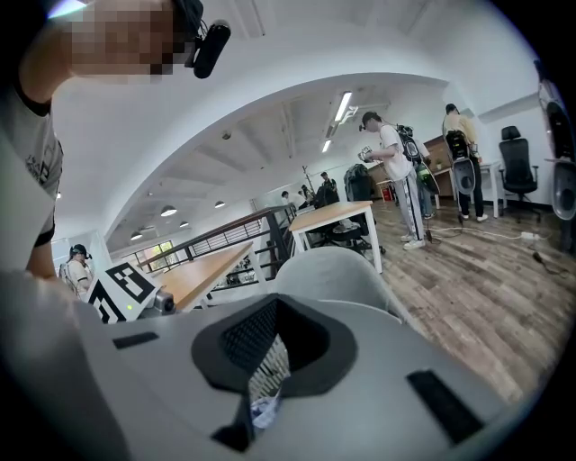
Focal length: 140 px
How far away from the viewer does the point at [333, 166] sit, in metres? about 4.810 metres
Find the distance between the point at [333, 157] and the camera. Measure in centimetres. about 473.1 centimetres
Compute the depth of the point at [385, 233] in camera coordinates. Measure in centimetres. about 191.7 centimetres
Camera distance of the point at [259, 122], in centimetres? about 293.3 centimetres
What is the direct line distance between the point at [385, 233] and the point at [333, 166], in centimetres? about 387.3 centimetres
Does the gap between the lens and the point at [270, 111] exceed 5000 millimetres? nope
